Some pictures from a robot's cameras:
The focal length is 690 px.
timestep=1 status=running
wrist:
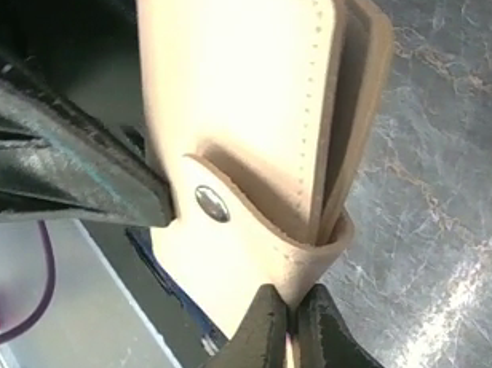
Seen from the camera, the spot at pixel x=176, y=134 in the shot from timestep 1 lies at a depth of one hundred sixty-three millimetres.
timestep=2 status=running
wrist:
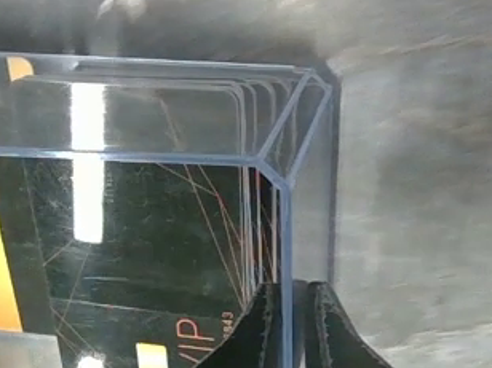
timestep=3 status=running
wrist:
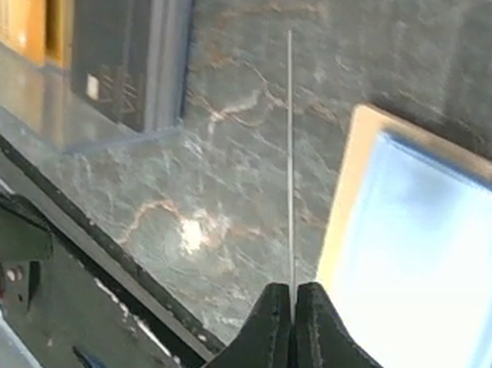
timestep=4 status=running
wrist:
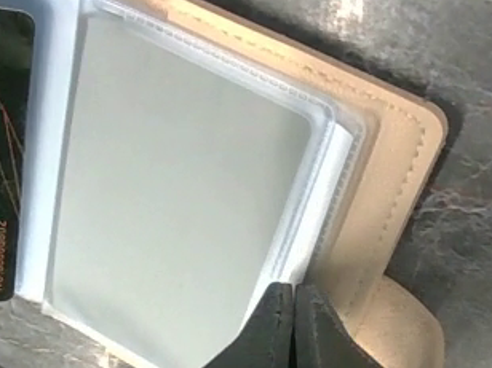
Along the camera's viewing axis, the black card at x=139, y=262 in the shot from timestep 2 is one hundred eighty-three millimetres out.
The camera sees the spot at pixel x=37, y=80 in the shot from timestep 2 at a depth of one hundred ninety-two millimetres.
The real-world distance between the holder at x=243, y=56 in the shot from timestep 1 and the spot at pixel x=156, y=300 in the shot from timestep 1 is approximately three hundred fifty millimetres.
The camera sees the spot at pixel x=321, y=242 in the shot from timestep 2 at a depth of one hundred eighty-seven millimetres.
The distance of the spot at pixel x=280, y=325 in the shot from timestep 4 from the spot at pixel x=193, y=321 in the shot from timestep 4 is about sixty-three millimetres.
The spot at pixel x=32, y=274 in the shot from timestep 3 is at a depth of five hundred one millimetres.
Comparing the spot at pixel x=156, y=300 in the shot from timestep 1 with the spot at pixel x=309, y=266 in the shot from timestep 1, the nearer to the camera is the spot at pixel x=309, y=266 in the shot from timestep 1.
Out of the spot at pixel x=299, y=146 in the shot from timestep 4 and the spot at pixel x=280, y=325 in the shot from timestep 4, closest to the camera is the spot at pixel x=280, y=325 in the shot from timestep 4.
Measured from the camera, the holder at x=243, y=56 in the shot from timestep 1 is one hundred thirty millimetres away.
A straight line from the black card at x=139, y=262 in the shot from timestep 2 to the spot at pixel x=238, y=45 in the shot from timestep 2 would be sixty-two millimetres long.
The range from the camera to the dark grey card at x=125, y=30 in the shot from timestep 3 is three hundred twenty-four millimetres.
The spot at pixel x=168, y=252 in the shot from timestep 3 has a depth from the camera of three hundred seventy-two millimetres.
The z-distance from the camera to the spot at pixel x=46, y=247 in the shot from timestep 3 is two hundred thirty-nine millimetres.
